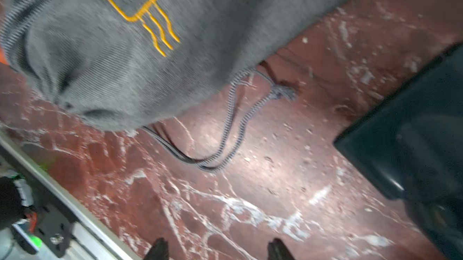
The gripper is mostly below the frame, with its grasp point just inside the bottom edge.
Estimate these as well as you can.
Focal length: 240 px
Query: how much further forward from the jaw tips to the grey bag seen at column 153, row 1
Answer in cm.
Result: 6.1 cm.
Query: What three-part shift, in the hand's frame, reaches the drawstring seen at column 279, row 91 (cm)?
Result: Right by 4.3 cm, then up by 2.8 cm, then forward by 9.5 cm.
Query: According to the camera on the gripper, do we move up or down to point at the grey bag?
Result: Up.
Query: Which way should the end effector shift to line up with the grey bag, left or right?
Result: Left.
